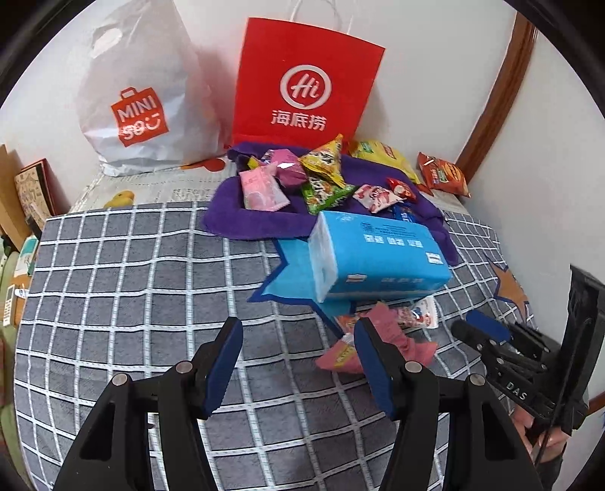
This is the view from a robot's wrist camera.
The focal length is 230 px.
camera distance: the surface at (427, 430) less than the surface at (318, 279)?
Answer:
yes
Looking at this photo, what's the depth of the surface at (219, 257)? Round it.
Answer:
24 cm
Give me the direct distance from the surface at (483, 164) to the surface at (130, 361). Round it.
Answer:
91 cm
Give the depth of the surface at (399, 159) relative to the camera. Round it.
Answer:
47 cm
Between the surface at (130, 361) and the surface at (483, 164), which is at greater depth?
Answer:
the surface at (483, 164)
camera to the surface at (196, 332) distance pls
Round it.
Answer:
19 cm
